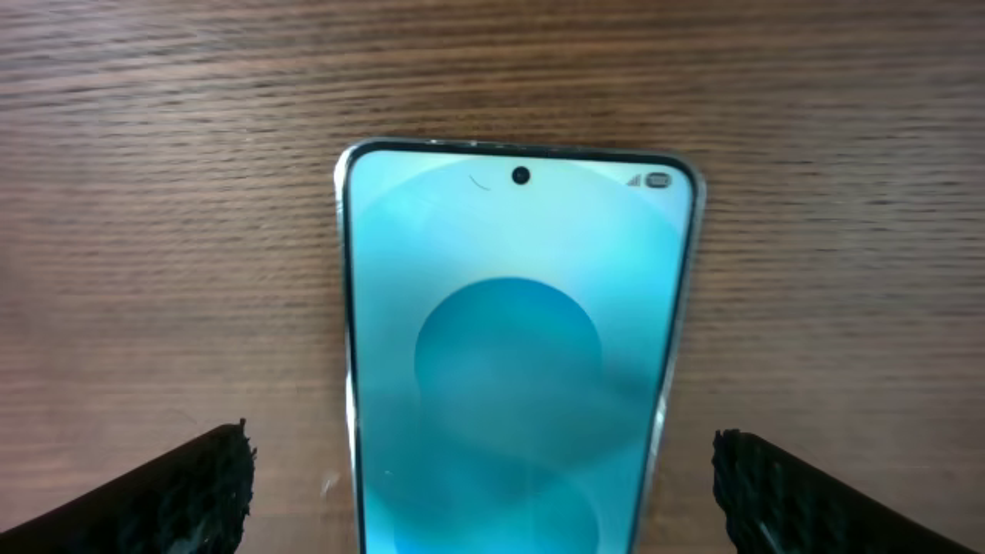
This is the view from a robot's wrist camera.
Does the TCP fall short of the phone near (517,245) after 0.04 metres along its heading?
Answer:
No
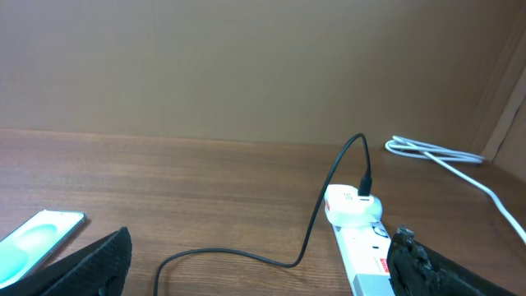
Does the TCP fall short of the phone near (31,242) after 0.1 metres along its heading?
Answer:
Yes
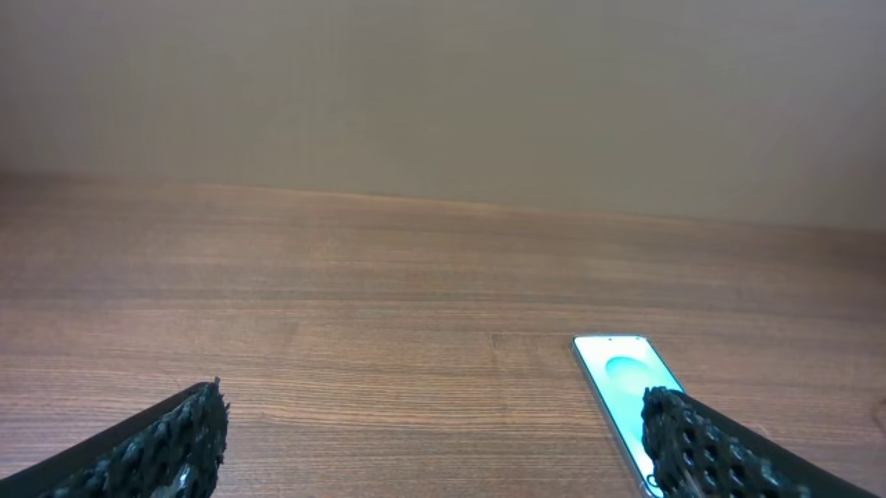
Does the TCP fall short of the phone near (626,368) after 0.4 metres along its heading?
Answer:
No
